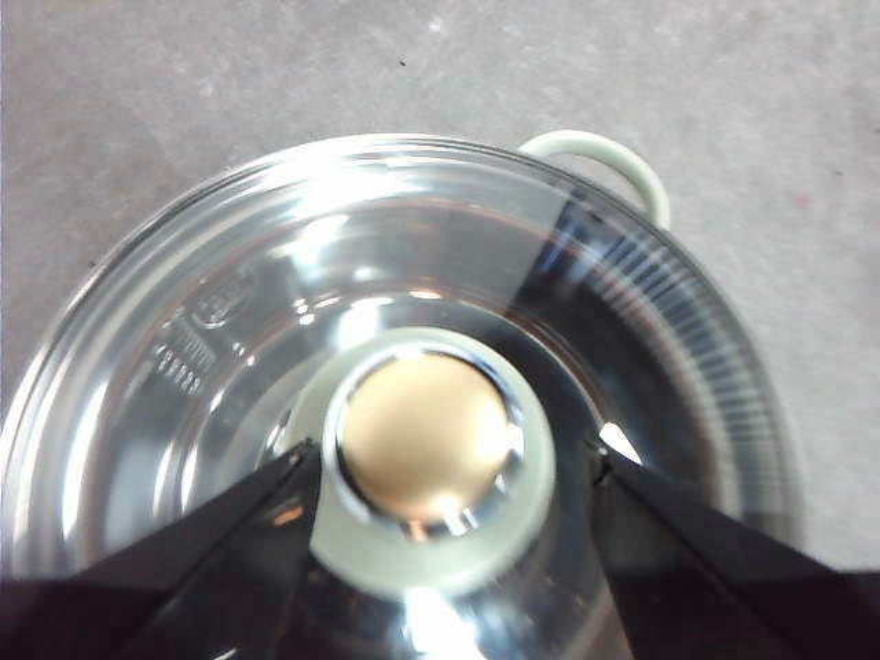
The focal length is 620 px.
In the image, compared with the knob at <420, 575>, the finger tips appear higher.
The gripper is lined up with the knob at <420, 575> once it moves 0.7 cm left and 3.8 cm down.
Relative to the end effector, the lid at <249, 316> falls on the left.
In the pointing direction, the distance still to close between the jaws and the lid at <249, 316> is 10.9 cm.
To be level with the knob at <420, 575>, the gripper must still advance 0.7 cm.
